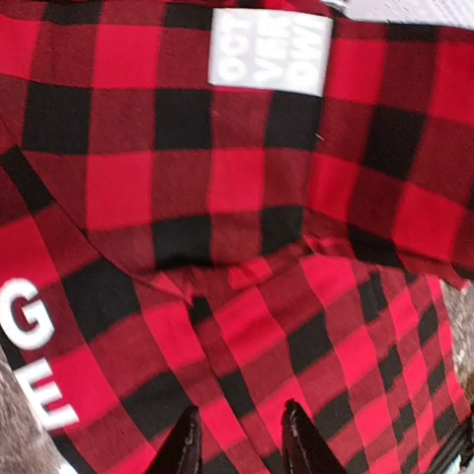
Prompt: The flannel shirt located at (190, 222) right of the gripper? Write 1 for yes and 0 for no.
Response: 0

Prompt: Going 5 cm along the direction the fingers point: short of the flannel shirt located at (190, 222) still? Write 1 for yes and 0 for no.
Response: 1

